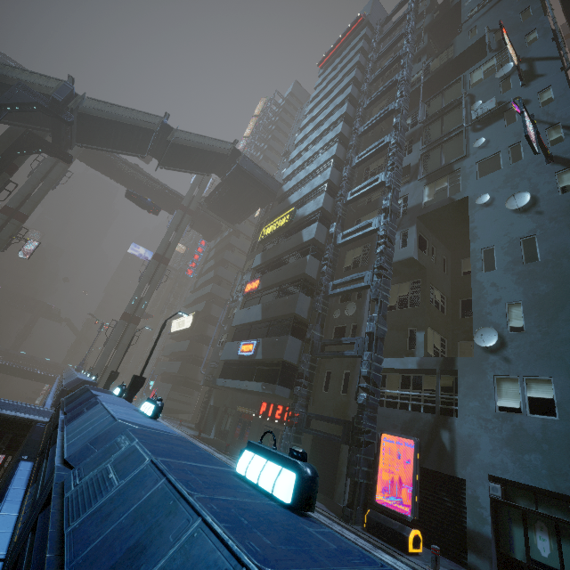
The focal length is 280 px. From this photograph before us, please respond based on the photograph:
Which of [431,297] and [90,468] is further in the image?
[431,297]

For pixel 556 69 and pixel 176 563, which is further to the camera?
pixel 556 69

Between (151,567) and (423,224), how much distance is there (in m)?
20.0

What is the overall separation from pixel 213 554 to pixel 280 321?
59.4 ft

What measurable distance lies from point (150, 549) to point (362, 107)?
108 ft

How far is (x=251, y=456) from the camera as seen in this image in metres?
3.54

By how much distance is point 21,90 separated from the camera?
20.0 meters

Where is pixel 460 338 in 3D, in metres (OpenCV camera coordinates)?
(10.44, 3.20, 16.92)

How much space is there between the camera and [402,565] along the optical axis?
813cm

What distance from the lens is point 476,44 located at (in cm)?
2144

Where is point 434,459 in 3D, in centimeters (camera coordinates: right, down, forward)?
(590, 689, 1127)

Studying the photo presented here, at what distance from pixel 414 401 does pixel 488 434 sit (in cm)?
374

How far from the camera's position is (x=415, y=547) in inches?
362

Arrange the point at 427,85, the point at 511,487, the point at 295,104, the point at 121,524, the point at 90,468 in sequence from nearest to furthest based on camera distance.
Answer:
the point at 121,524, the point at 90,468, the point at 511,487, the point at 427,85, the point at 295,104

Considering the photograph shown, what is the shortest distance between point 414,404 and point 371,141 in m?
23.3

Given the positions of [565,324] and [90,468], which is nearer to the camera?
[90,468]

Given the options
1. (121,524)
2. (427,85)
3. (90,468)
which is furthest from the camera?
(427,85)

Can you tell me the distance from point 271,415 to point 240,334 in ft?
22.9

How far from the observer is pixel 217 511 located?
2227mm

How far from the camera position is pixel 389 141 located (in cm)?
2081

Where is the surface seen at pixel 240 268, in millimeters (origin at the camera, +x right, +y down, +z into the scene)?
(-7203, -2692, 46562)

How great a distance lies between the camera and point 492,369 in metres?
11.1

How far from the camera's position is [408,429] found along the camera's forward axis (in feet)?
41.1
